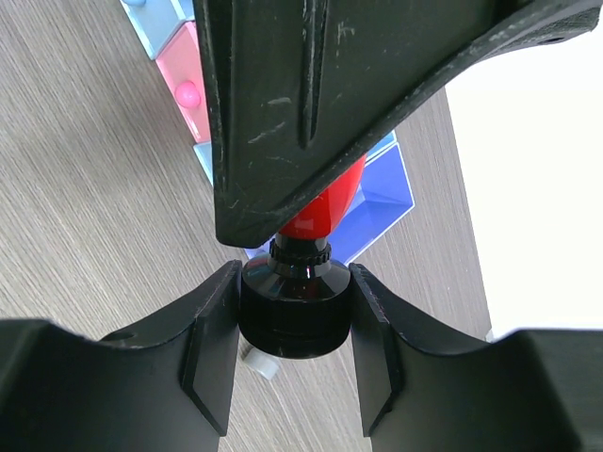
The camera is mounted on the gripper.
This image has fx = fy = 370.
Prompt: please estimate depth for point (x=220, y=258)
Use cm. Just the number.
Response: 34.1

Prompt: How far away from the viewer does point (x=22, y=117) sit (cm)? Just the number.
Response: 24.6

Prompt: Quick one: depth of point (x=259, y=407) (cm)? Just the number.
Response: 38.1

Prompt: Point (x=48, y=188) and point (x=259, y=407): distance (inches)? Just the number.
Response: 11.1

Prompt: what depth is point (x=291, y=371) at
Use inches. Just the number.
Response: 15.8

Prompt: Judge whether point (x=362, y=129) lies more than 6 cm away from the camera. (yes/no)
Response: Yes

